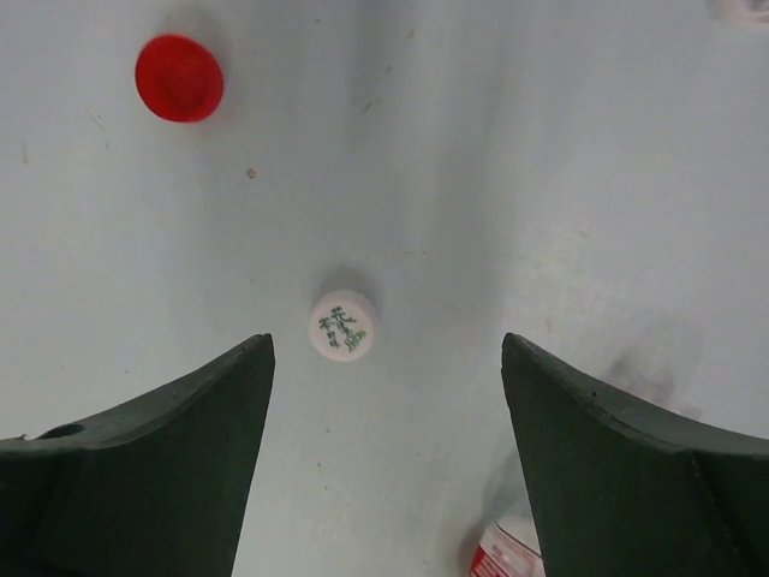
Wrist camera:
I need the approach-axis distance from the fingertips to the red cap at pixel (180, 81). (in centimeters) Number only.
10.3
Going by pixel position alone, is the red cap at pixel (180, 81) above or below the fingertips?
Above.
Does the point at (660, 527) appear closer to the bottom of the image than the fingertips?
Yep.
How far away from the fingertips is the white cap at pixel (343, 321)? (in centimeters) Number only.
6.6
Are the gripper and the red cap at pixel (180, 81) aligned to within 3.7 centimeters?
Nope.
